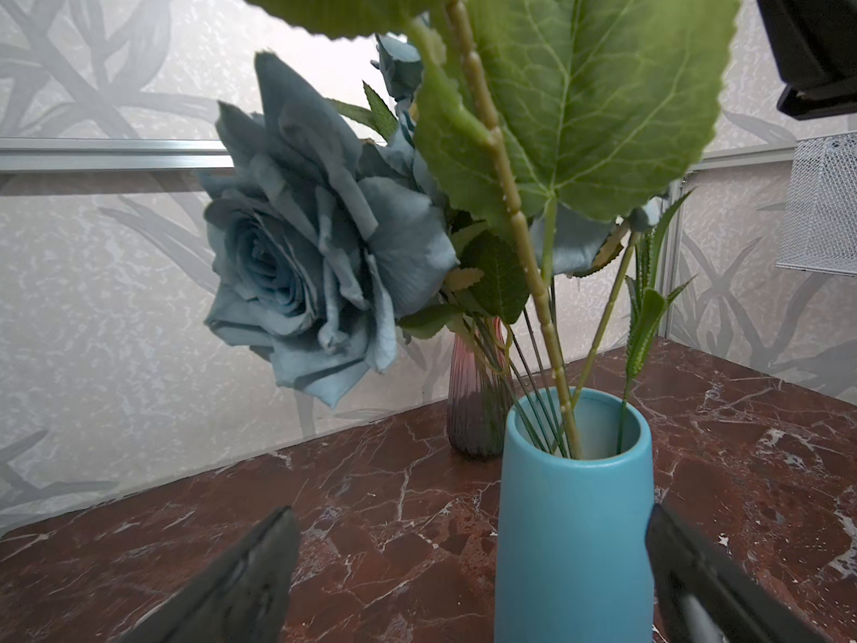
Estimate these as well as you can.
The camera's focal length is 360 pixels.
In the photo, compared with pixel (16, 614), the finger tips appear higher.
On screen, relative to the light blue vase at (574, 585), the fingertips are higher.
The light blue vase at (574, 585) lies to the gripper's right.
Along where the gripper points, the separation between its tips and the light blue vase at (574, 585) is 3 cm.
